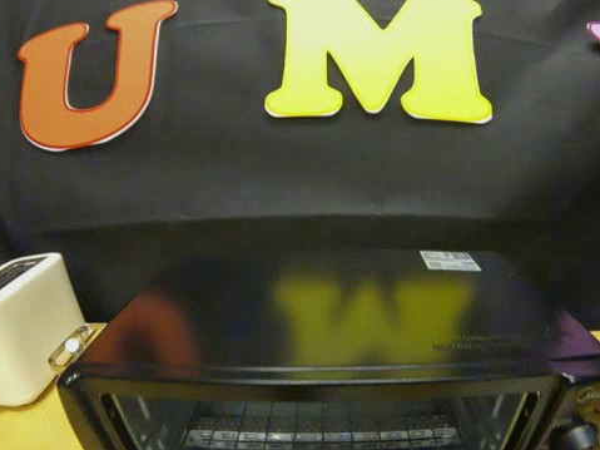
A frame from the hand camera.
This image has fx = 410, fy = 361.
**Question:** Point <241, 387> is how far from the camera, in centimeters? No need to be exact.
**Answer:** Approximately 16cm.

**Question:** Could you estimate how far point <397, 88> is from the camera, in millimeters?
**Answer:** I'd estimate 558mm.

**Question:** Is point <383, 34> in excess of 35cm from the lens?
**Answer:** yes

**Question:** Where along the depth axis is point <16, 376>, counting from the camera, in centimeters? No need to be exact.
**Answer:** 36cm from the camera.

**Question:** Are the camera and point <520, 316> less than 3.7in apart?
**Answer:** no

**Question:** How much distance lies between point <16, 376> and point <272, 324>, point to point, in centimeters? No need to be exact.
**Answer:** 38cm

